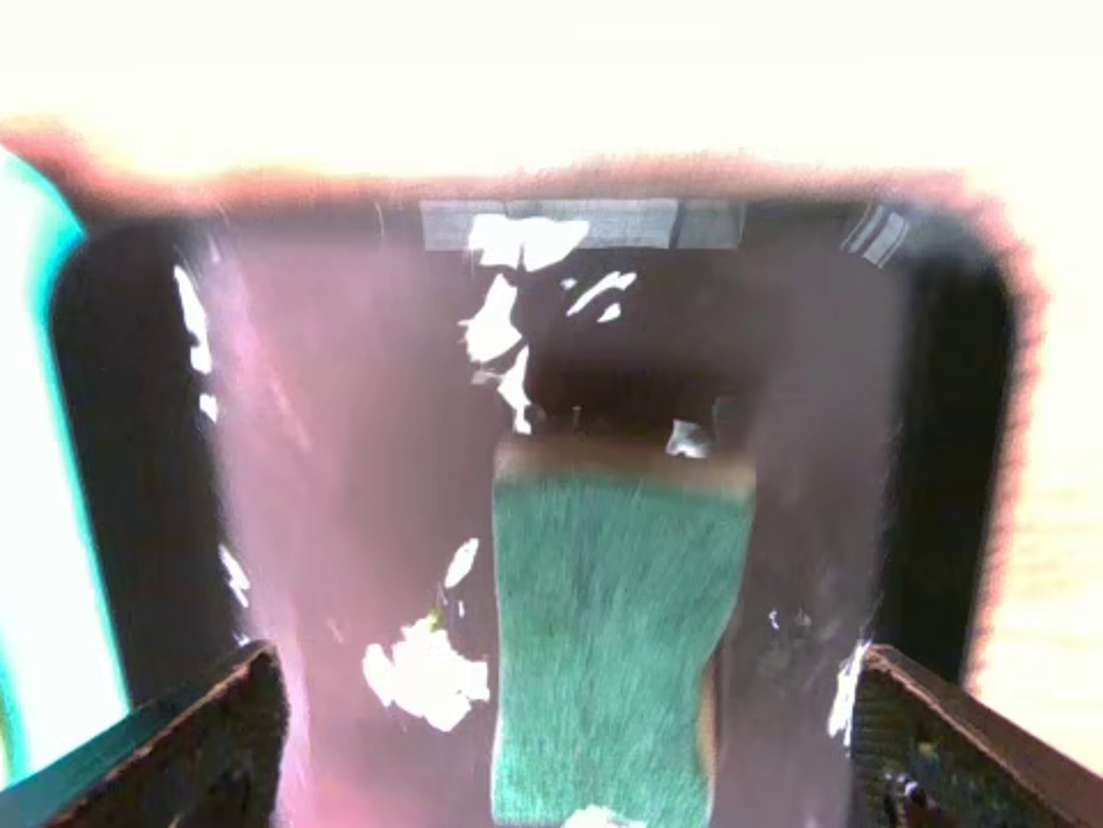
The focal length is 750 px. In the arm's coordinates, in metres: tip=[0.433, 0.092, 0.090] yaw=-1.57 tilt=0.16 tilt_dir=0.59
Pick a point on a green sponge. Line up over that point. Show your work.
Green sponge: at (621, 518)
Spot straight below the gripper: (594, 487)
Offset right in the image ≈ 0.006 m
Offset up in the image ≈ -0.006 m
Image right, in the arm's axes = (cos(yaw), sin(yaw)) = (cos(-1.57), sin(-1.57)) = (0.001, -1.000)
Image up, in the arm's axes = (-sin(yaw), cos(yaw)) = (1.000, 0.001)
Move = offset right · image right + offset up · image up = 0.006 · (0.001, -1.000) + (-0.006) · (1.000, 0.001) = (-0.006, -0.006) m
Target = tip + move = (0.433, 0.092) + (-0.006, -0.006) = (0.427, 0.086) m
Distance to move = √((-0.006)² + (-0.006)²) = 0.008 m
Lined up before moving (within 0.02 m)? 0.008 < 0.02, so yes
